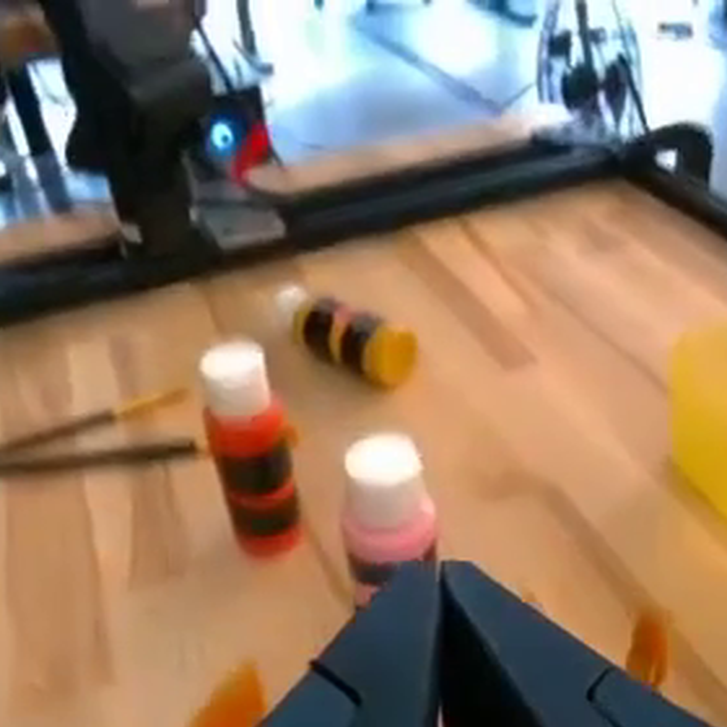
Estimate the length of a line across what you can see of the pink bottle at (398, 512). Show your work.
True size ≈ 3.3 cm
Edges: (342, 524), (434, 506)
Size in pixels = √((434 - 342)² + (524 - 506)²) = 94 px
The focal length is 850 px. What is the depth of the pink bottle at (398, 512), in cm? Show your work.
Distance = focal length × true size / size in pixels = 850 × 3.3 / 94 = 29.8 cm
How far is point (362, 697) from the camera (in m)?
0.070
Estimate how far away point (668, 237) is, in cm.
59.8
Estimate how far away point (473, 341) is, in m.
0.517
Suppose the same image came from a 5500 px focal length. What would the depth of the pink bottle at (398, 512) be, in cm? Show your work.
Distance = focal length × true size / size in pixels = 5500 × 3.3 / 94 = 193.1 cm
